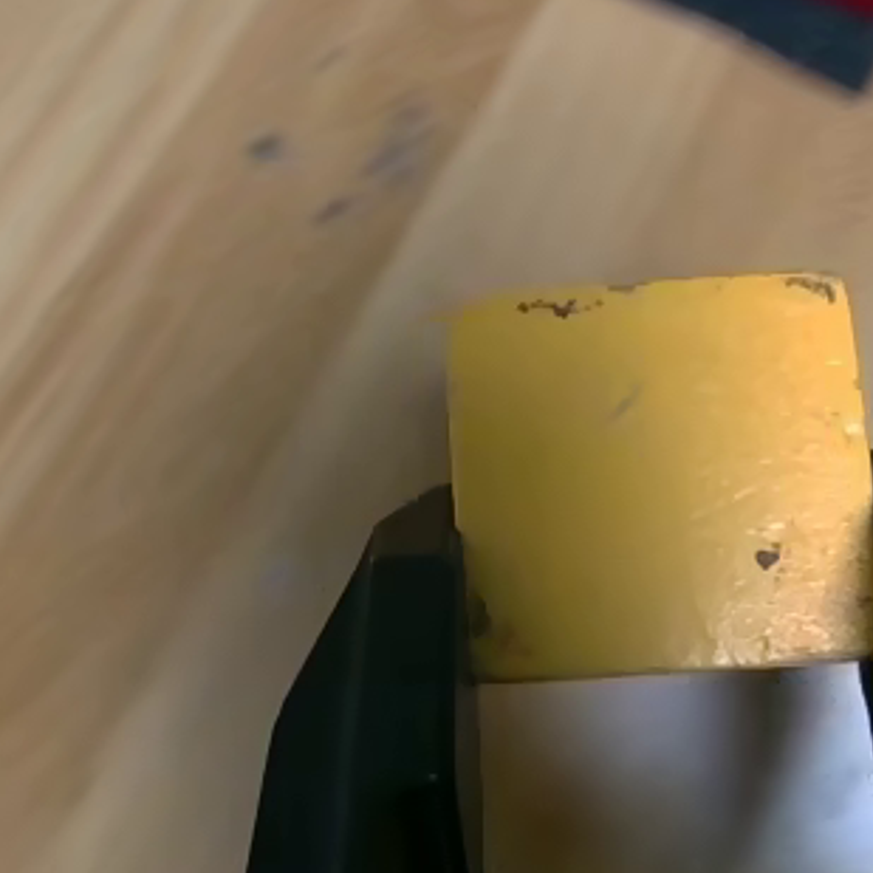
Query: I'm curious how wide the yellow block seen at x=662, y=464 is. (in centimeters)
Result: 4.0
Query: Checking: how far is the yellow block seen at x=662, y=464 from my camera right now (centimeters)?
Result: 10.9
